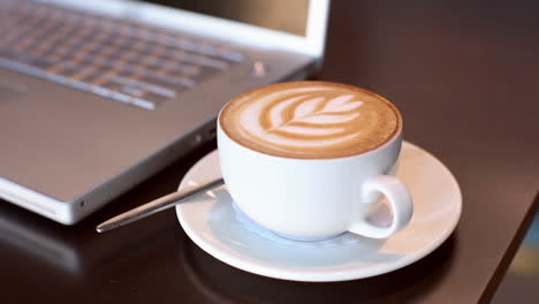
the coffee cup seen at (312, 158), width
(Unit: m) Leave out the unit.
0.101
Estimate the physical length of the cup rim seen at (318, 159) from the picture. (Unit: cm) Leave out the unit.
9.6
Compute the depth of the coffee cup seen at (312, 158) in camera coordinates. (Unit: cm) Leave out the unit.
56.8
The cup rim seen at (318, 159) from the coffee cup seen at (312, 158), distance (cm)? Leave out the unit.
0.4
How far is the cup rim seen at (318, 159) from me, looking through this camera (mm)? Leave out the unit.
566
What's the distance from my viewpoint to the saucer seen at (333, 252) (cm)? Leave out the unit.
59.8
